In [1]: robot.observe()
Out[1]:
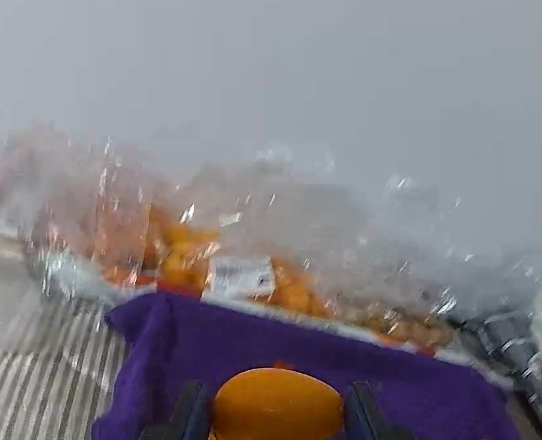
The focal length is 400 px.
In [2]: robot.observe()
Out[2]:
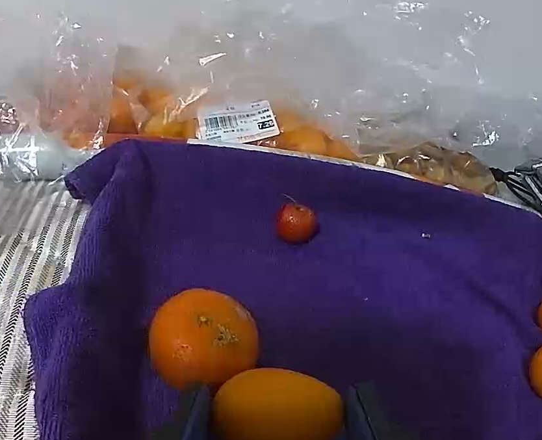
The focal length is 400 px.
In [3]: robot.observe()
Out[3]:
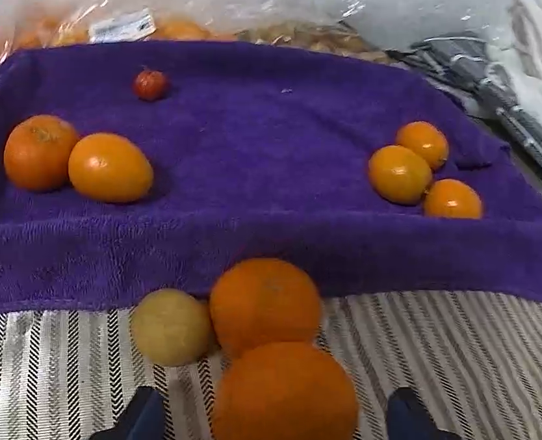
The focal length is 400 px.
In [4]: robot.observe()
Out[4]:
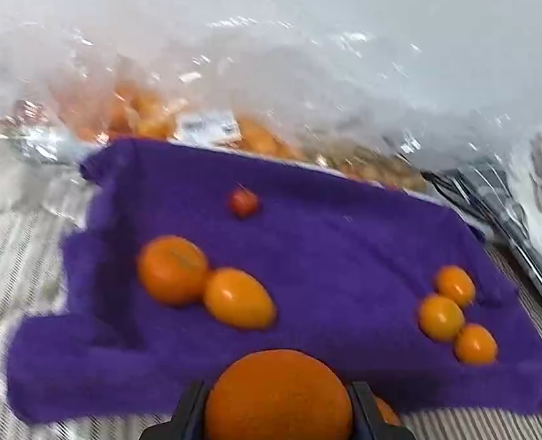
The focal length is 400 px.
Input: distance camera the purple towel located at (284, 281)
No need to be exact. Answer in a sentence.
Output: Its depth is about 27 centimetres.
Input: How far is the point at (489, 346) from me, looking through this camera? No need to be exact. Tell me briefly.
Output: Roughly 25 centimetres.
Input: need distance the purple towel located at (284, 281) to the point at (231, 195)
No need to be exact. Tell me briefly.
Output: approx 9 centimetres
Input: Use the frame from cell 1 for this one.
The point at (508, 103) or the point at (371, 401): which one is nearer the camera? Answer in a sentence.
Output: The point at (371, 401) is closer.
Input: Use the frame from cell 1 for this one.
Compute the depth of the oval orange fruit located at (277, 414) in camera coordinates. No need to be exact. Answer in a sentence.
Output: The oval orange fruit located at (277, 414) sits about 10 centimetres away.
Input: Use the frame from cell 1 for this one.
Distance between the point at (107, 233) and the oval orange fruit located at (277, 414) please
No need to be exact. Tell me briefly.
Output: Estimated: 24 centimetres.
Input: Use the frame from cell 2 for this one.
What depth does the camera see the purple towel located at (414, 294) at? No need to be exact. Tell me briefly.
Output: Estimated at 22 centimetres.
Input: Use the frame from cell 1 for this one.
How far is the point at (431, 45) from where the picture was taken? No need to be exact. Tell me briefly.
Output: Close to 38 centimetres.
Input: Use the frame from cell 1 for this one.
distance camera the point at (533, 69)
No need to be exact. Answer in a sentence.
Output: The point at (533, 69) sits about 40 centimetres away.
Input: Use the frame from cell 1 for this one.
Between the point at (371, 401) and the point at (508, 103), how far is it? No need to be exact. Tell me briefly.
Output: Somewhere around 46 centimetres.
